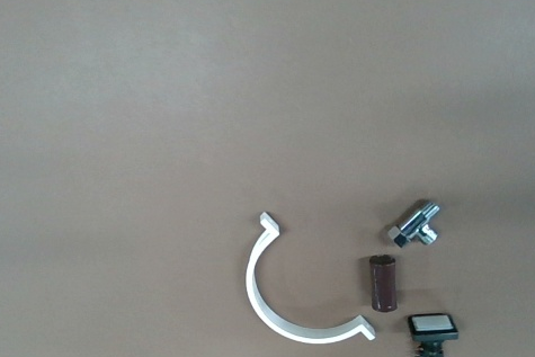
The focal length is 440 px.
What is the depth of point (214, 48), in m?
0.457
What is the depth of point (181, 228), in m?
0.532
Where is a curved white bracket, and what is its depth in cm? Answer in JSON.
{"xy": [314, 336], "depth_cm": 54.0}
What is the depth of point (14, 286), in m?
0.595
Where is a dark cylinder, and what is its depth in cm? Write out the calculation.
Position in the image: (382, 265)
Edges: (382, 255), (384, 311)
Span in pixels = sqrt((384 - 382)^2 + (311 - 255)^2) = 56 px
True span ≈ 6.5 cm
Depth = focal length * true span / span in pixels = 440 * 6.5 / 56 = 51.1 cm
